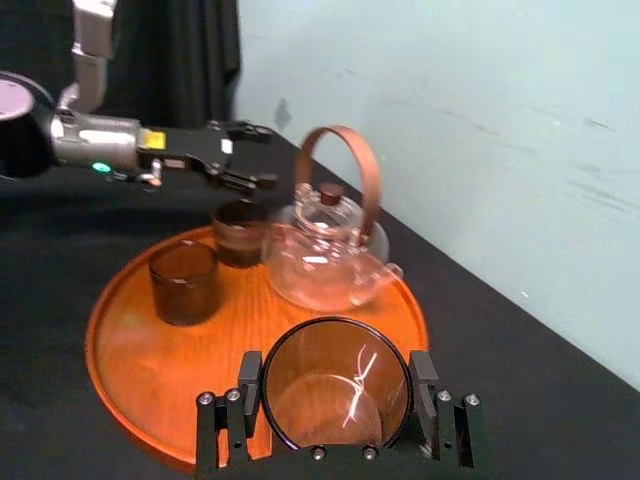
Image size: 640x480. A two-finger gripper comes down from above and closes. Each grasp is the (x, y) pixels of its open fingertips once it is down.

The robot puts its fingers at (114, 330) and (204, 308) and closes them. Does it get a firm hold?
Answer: No

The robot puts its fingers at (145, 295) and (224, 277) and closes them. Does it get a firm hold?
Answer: Yes

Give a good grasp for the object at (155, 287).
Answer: [[140, 289], [229, 278]]

